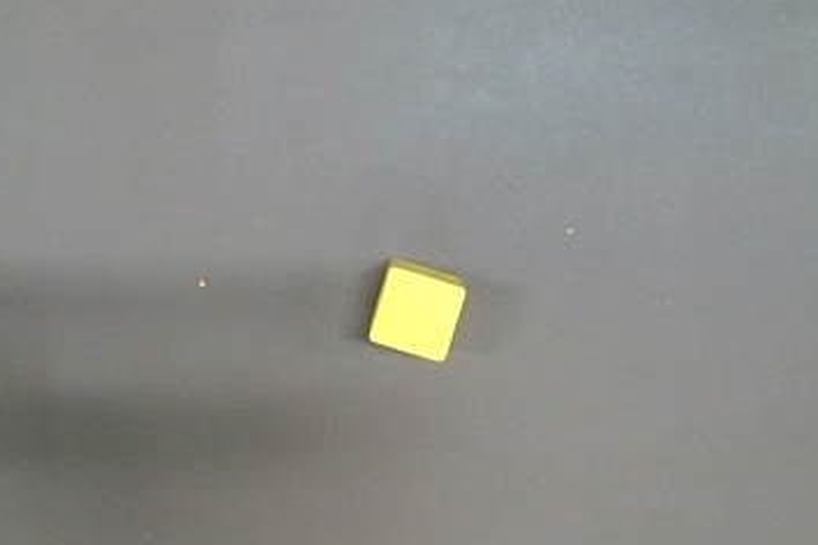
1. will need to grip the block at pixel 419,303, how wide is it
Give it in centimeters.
Probably around 4.9 cm.
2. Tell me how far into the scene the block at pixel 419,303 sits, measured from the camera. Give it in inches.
22.0 in from the camera.
